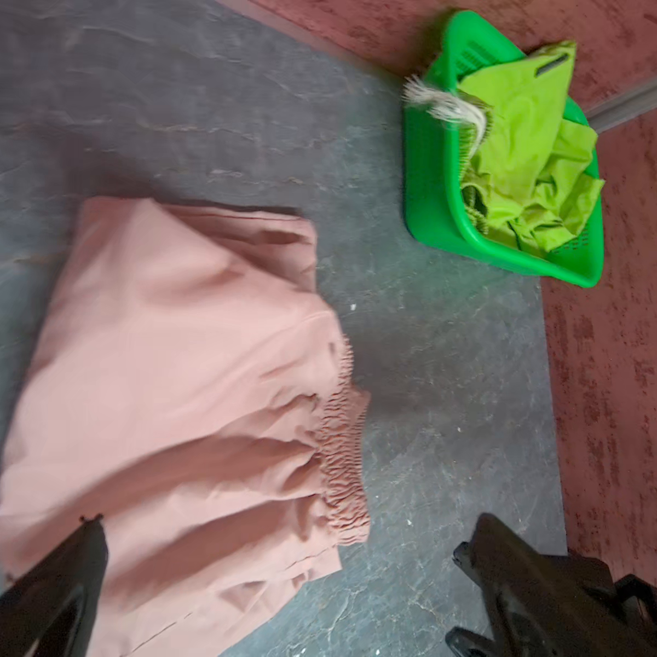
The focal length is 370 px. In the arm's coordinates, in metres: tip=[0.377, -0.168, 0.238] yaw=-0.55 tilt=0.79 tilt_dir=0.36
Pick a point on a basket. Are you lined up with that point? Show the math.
Basket: at (441, 226)
Where the gripper would land, going straight down: (139, 440)
Offset right in the image ≈ 0.319 m
Offset up in the image ≈ 0.201 m
Image right, in the arm's axes = (cos(yaw), sin(yaw)) = (cos(-0.55), sin(-0.55)) = (0.853, -0.523)
Image up, in the arm's axes = (-sin(yaw), cos(yaw)) = (0.523, 0.853)
Move = offset right × image right + offset up × image up = 0.319 × (0.853, -0.523) + 0.201 × (0.523, 0.853) = (0.377, 0.005) m
Goal = tip + move = (0.377, -0.168) + (0.377, 0.005) = (0.754, -0.163) m
Length of the move = √(0.377² + 0.005²) = 0.377 m
Lined up (within 0.02 m)? 0.377 ≥ 0.02, so no
